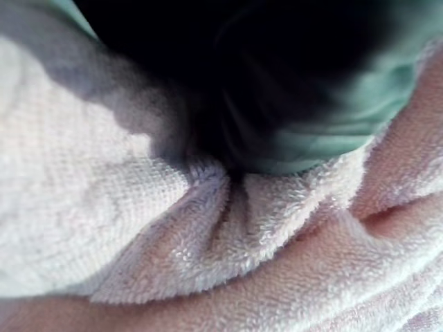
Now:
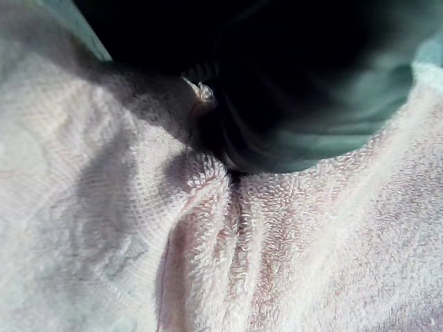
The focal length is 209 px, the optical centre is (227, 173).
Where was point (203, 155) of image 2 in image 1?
moved
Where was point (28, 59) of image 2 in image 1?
out of view
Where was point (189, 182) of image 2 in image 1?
moved
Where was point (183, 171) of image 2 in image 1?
moved
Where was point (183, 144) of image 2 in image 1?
moved
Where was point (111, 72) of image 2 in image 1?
moved
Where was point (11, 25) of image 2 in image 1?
out of view
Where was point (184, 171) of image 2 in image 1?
moved
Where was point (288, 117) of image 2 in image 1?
on the gripper
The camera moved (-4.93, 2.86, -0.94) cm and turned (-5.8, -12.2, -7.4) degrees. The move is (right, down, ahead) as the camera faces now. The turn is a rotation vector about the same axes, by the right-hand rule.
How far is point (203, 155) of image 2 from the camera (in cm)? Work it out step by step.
Match in image 1: it moved, so can't triangulate
Depth ≈ 6.7 cm
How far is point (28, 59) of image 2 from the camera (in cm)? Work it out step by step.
Match in image 1: out of view, so can't triangulate
Depth ≈ 6.5 cm
